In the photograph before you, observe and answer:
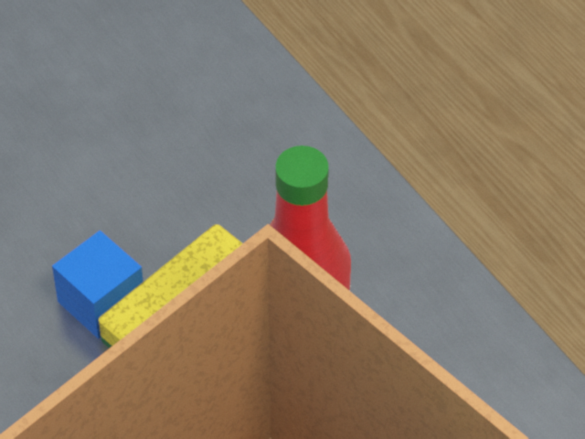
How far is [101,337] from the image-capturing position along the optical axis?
4.547 ft

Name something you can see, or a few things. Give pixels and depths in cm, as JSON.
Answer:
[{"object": "block", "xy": [94, 279], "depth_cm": 136.3}]

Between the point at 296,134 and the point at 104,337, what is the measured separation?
220 mm

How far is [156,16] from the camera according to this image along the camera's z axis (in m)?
1.557

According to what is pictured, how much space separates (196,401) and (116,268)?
0.569 feet

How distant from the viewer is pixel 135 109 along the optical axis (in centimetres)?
150.3

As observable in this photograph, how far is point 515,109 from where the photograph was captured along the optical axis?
271.2cm

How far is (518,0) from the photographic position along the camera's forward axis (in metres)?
2.825

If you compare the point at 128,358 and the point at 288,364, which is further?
the point at 288,364

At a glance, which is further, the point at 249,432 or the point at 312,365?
the point at 249,432

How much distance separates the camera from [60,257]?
142.5 cm

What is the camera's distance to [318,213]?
119.6 cm

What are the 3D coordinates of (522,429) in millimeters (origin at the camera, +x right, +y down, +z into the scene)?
(148, 135, 1344)

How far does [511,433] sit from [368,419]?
13.7cm

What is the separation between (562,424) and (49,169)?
403 mm

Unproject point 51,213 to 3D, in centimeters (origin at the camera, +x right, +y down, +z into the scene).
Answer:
(-16.7, -0.4, 144.7)

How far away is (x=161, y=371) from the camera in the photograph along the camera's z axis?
1.165 metres

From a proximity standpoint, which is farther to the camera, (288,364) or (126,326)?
(126,326)
